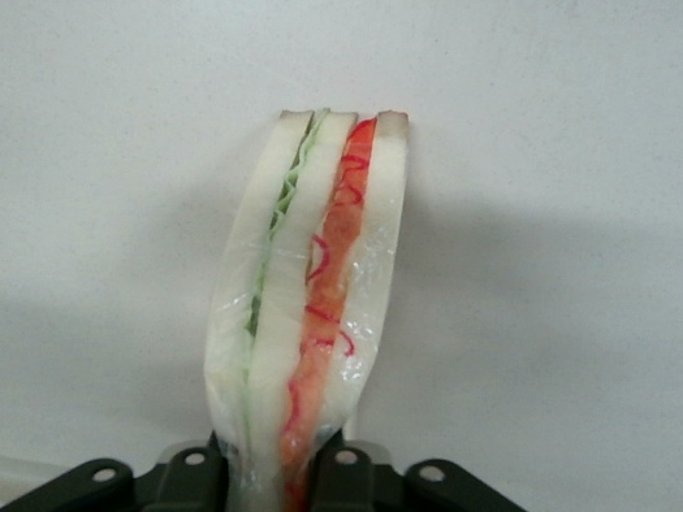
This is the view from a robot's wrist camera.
- Depth to the sandwich at (308, 316), please.
- 12.9 cm
- depth from camera for the point at (418, 274)
- 20.1 cm
- how far away is the point at (675, 0) from the camera in this shot
- 17.3 cm
- How far is the point at (411, 11) from where the picture was taken?
- 17.4 cm
- How far apart are the sandwich at (308, 316) and the point at (336, 189) in real space, point to point?
- 4.5 cm
- Estimate how far from the lens the point at (363, 290) is.
- 13.5 cm
- So how far away from us is the point at (336, 189) in this picture?
- 15.5 cm
- Estimate how far from the lens the point at (622, 26) is.
- 17.6 cm
